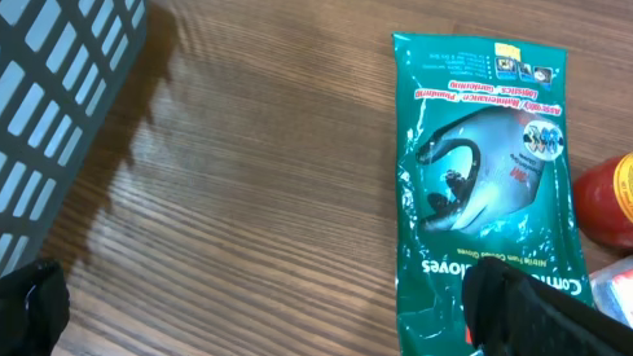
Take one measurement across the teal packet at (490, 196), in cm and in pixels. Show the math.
Physical size ≈ 12.3 cm
Edge pixels: (398, 197), (570, 196)
Size in the image = √((570 − 398)² + (197 − 196)²) = 172 px
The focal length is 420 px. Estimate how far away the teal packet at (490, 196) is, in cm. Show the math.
Depth = focal length × physical size ÷ size in the image = 420 × 12.3 ÷ 172 = 30.0 cm
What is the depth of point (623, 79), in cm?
35.2
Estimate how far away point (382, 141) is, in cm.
33.0
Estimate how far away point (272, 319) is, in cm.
28.6
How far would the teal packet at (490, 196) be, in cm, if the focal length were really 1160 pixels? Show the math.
Depth = focal length × physical size ÷ size in the image = 1160 × 12.3 ÷ 172 = 83.0 cm
